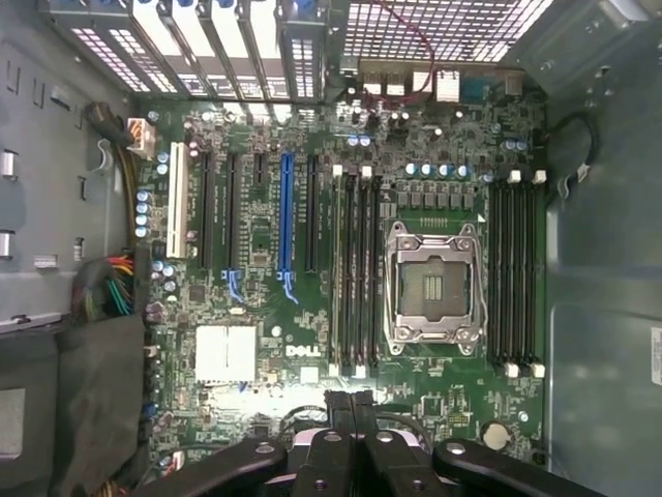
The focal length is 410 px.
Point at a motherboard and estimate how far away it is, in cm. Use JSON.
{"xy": [348, 247], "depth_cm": 31.7}
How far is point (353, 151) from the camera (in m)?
0.32
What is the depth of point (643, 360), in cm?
22.6
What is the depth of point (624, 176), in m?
0.24
